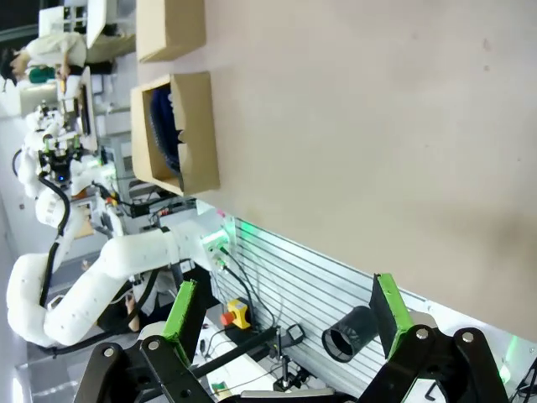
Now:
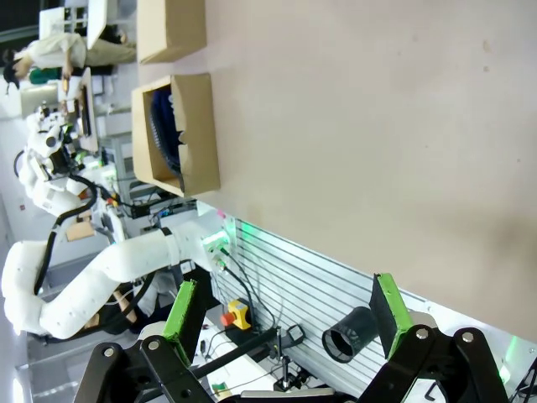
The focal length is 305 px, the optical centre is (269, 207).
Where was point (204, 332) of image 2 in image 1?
[204, 332]
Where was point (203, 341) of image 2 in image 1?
[203, 340]
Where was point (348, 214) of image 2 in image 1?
[348, 213]
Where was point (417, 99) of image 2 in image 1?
[417, 98]
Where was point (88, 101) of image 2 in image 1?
[87, 100]
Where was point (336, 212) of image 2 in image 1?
[335, 211]
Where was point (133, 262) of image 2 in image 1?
[132, 260]
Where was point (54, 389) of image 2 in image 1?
[53, 389]
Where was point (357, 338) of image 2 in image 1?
[356, 338]
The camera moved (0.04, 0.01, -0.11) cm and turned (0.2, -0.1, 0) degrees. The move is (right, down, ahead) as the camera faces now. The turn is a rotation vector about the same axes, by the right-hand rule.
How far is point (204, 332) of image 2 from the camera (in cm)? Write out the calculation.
In image 1: (204, 332)
Lens distortion: too large to triangulate
Depth by eye ≈ 107.8 cm
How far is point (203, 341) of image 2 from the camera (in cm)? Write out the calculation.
In image 1: (203, 340)
Lens distortion: too large to triangulate
Depth by eye ≈ 110.3 cm
